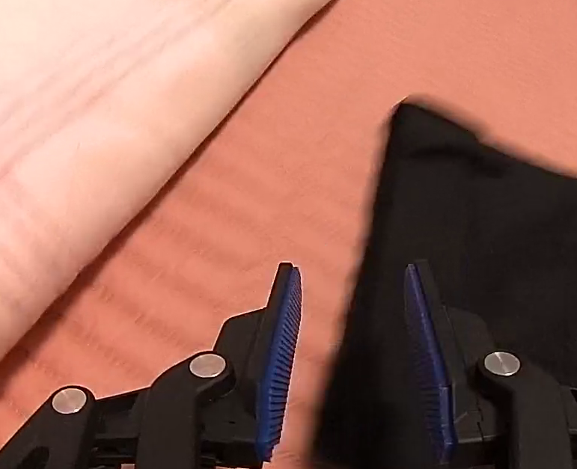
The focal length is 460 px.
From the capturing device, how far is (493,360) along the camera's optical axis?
75 mm

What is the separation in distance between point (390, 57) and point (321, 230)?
143 millimetres

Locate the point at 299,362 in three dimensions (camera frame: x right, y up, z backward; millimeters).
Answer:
(3, -43, -152)

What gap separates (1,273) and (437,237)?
6.19 inches

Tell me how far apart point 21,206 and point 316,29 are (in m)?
0.21

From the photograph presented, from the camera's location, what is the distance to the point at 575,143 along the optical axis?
0.863 feet

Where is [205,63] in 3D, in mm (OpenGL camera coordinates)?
(-36, 69, -182)

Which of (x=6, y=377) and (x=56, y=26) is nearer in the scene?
(x=6, y=377)

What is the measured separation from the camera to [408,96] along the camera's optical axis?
24.6 cm

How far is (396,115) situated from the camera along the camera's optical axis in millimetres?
218

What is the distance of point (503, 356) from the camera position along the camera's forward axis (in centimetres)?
7.5

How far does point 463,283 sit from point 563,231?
0.223 ft

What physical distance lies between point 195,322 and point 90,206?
51 millimetres

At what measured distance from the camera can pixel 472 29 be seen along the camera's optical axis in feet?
1.03

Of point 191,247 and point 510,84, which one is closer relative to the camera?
point 191,247

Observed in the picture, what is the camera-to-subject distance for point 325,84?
0.23m

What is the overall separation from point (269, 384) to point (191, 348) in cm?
7.2

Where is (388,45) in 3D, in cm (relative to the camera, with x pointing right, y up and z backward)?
(6.2, 11.9, -27.1)

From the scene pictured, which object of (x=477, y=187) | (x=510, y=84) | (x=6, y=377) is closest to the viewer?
(x=6, y=377)

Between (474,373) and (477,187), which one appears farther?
(477,187)

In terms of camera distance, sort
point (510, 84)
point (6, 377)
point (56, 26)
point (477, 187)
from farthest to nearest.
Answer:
point (510, 84) → point (477, 187) → point (56, 26) → point (6, 377)

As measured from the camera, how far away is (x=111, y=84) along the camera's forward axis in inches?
6.23

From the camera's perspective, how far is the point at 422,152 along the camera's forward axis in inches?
7.92
